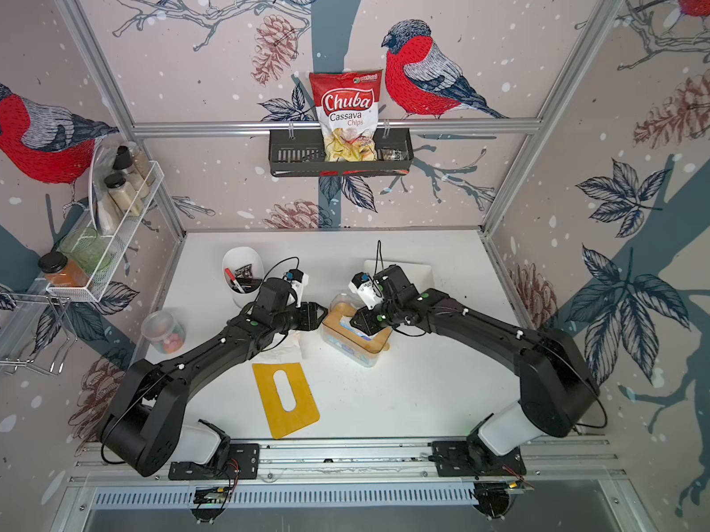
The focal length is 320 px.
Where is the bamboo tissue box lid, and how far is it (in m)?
(338, 310), 0.942 m
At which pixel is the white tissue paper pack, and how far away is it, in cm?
(287, 350), 85.4 cm
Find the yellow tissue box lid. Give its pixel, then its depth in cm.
(281, 422), 80.2 cm
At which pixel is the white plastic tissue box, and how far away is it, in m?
(421, 275), 1.031 m
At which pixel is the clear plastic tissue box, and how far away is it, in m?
(339, 344), 0.901 m
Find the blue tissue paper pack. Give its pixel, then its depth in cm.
(339, 343), 89.7 cm
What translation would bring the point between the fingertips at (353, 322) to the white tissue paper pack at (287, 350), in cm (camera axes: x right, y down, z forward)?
-17.5, 7.1, -1.4
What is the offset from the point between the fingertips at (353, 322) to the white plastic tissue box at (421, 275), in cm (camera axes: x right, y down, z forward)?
23.7, -11.6, 16.4
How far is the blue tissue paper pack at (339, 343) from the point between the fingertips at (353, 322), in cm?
8.0
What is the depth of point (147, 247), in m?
1.082
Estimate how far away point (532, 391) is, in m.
0.454
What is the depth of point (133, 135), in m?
0.942
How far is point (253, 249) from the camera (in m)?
0.948
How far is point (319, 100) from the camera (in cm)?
81.8
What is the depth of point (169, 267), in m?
1.192
